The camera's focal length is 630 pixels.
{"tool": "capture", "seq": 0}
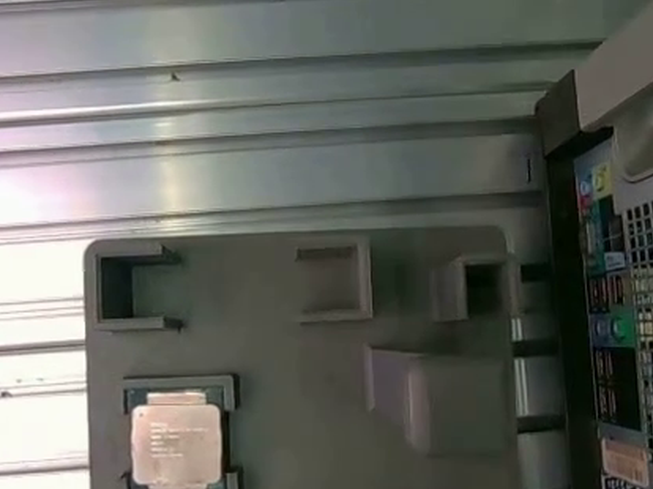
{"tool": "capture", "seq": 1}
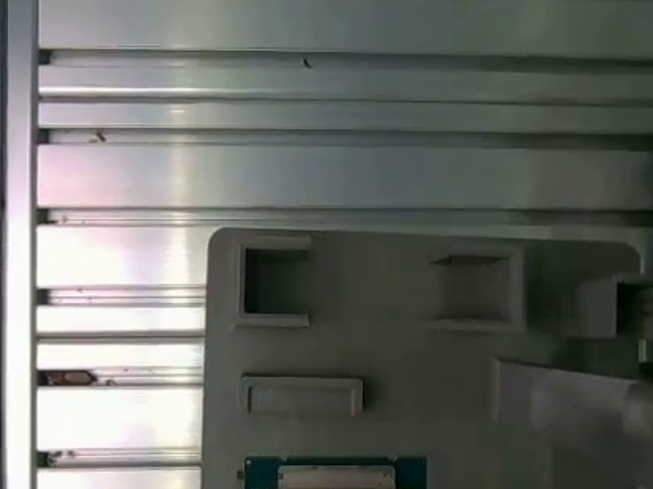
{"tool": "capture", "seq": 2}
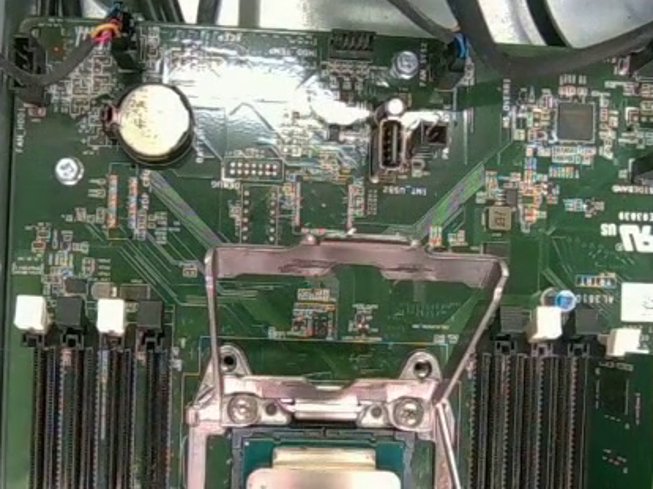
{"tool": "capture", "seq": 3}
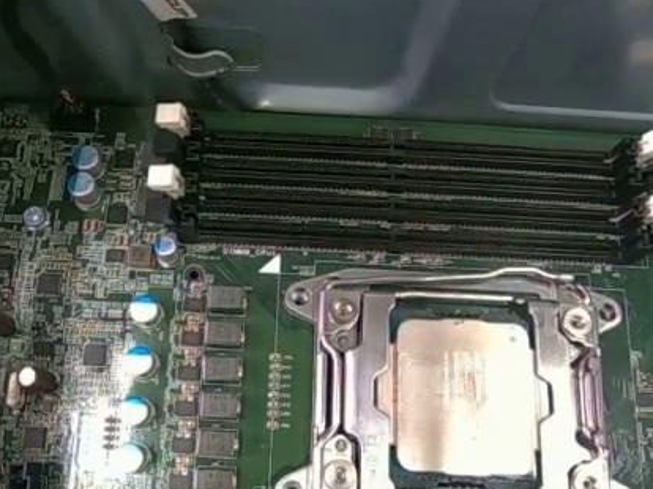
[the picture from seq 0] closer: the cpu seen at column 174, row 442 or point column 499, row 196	The cpu seen at column 174, row 442
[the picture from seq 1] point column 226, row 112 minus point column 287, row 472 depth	0.173 meters
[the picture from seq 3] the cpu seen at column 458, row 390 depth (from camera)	0.176 meters
